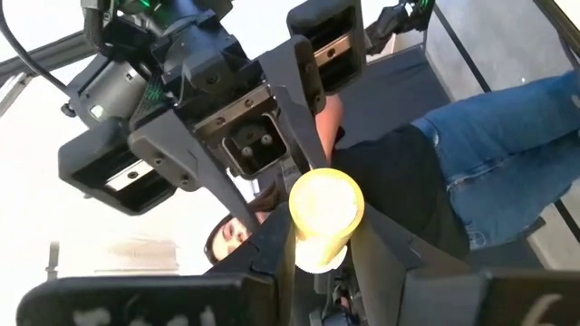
Q1. checking depth order, pixel (430, 46) or pixel (263, 107) nearer the camera?
[1] pixel (263, 107)
[2] pixel (430, 46)
A1. 1

Q2. How far is pixel (191, 100) from me, looking through this camera?
[1] 0.212 metres
[2] 0.143 metres
A2. 2

Q3. Has pixel (243, 73) got more than 0.3 metres of space between it and the camera?
[1] No
[2] Yes
A3. 1

Q4. how far away is pixel (67, 288) from the camera in this shot
[1] 0.035 metres
[2] 0.066 metres
A4. 1

